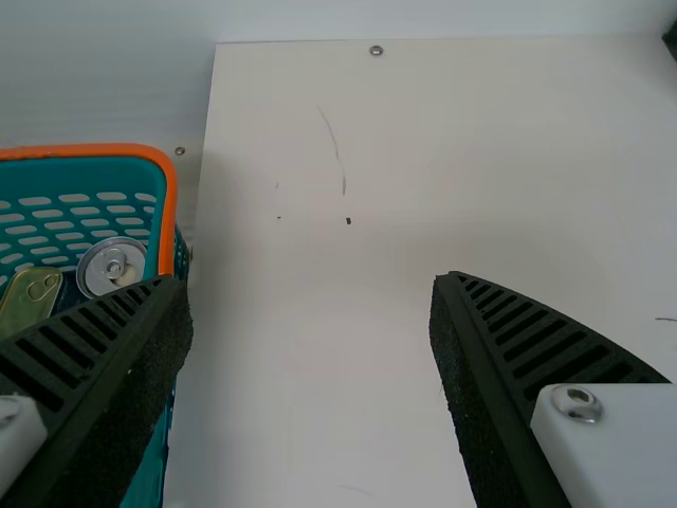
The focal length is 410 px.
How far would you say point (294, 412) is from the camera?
281mm

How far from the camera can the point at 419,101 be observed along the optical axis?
40.5 centimetres

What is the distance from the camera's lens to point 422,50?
43.6 cm

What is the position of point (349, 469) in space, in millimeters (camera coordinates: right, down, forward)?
(7, 144, 266)

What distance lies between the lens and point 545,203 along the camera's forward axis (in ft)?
1.17

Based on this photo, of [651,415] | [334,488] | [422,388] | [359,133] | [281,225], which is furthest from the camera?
[359,133]

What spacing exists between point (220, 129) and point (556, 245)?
1.033 ft

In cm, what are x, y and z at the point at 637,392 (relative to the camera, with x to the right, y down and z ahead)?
(4.7, 2.3, 6.4)

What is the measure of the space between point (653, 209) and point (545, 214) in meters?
0.10

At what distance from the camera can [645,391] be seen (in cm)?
6.5

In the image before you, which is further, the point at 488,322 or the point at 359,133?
the point at 359,133

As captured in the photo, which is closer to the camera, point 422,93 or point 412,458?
point 412,458

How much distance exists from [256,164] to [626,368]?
1.103 feet

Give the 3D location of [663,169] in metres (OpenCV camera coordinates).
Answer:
(0.296, -0.071, 0.372)

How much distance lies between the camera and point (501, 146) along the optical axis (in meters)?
0.38

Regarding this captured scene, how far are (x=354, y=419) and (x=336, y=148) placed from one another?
230 millimetres

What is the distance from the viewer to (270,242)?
33.7 centimetres

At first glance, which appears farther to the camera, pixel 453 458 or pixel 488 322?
pixel 453 458

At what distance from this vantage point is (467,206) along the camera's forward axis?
13.90 inches

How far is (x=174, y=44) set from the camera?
43.5 centimetres

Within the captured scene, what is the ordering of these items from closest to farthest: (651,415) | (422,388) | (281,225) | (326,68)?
(651,415)
(422,388)
(281,225)
(326,68)

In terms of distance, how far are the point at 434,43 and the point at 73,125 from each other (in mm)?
455
